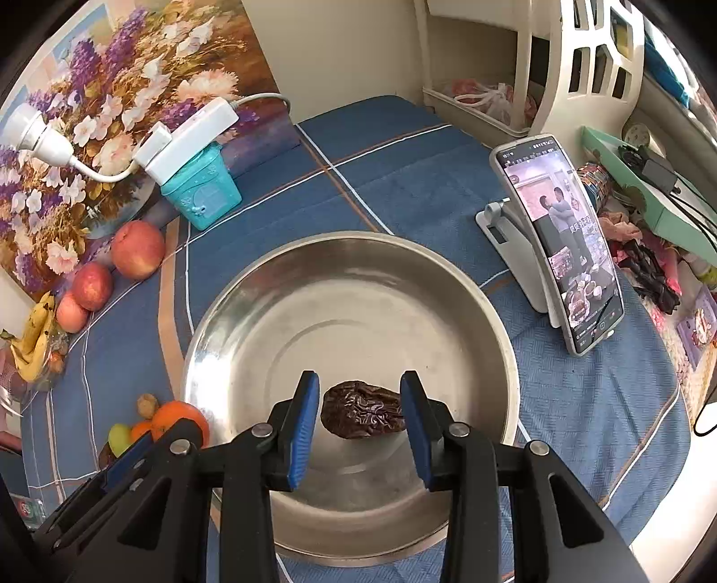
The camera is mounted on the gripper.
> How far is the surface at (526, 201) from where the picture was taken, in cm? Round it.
15 cm
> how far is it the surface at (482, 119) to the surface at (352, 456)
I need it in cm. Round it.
44 cm
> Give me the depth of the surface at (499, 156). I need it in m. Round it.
0.15 m
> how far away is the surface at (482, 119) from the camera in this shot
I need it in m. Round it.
0.30 m
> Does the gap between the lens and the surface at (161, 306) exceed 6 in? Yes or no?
Yes
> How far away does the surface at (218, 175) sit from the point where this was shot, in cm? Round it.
25 cm
